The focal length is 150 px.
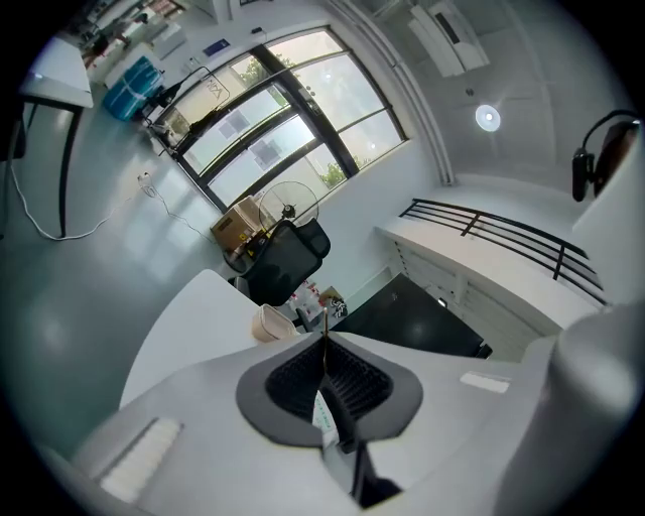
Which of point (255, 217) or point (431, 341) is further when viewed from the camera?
point (255, 217)

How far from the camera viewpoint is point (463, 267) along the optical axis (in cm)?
151.3

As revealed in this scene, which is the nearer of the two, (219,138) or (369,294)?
(219,138)

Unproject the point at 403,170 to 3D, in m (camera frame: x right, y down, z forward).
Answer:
(1.810, -1.938, 2.887)

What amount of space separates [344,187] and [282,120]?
175.3 centimetres

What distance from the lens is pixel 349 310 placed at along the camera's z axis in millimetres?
3723

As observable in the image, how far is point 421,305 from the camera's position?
39.6 cm

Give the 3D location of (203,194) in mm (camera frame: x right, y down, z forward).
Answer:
(-2208, -1184, 2280)

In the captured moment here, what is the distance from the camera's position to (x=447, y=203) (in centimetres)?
253.1

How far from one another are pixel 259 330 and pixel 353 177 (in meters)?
3.02

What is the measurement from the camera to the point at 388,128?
8.846 ft

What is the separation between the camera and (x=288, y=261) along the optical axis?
3.447ft

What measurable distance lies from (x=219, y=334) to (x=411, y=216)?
11.643ft

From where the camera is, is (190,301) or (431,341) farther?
(431,341)

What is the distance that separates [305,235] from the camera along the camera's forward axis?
1036 mm

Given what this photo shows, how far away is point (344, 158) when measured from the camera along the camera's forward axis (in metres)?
2.73

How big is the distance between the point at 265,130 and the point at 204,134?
1121mm

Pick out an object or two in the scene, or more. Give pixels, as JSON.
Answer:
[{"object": "rod", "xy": [325, 348]}]
